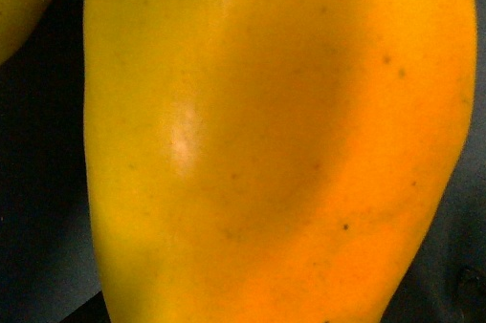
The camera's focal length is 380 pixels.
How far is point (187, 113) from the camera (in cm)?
4.8
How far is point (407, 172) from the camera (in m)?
0.05
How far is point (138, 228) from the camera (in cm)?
5.5
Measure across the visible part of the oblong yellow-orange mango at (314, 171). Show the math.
Physical span ~ 5.7 cm
Edge pixels: (87, 171), (452, 171)
Span in the image = 452 - 87 = 365 px
